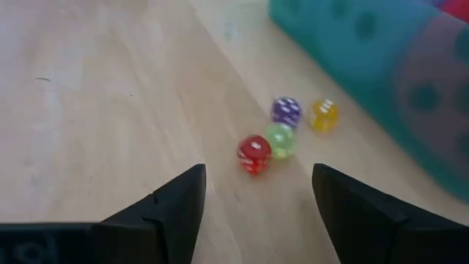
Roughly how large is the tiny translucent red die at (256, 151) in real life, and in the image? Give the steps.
True span ≈ 1.8 cm
Edge pixels: (242, 166), (267, 141)
Span in pixels = sqrt((267 - 242)^2 + (166 - 141)^2) = 35 px
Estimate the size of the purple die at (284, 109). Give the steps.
True span ≈ 1.8 cm
Edge pixels: (272, 106), (300, 115)
Span in pixels = sqrt((300 - 272)^2 + (115 - 106)^2) = 29 px
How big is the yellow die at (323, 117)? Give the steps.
True span ≈ 1.9 cm
Edge pixels: (323, 100), (323, 131)
Span in pixels = 131 - 100 = 31 px
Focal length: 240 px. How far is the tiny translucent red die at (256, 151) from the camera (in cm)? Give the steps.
Distance from the camera = focal length * true span / span in pixels = 240 * 1.8 / 35 = 12.3 cm
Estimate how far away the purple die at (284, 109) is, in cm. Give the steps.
Distance from the camera = focal length * true span / span in pixels = 240 * 1.8 / 29 = 14.9 cm
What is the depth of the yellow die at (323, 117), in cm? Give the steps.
Distance from the camera = focal length * true span / span in pixels = 240 * 1.9 / 31 = 14.7 cm
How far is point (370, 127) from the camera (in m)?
0.149
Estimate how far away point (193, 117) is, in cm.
15.0
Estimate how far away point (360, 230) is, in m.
0.071
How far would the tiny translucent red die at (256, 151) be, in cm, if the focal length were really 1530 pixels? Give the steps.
Distance from the camera = focal length * true span / span in pixels = 1530 * 1.8 / 35 = 78.7 cm
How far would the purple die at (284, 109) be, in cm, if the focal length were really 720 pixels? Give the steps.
Distance from the camera = focal length * true span / span in pixels = 720 * 1.8 / 29 = 44.7 cm
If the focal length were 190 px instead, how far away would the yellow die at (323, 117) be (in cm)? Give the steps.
Distance from the camera = focal length * true span / span in pixels = 190 * 1.9 / 31 = 11.6 cm
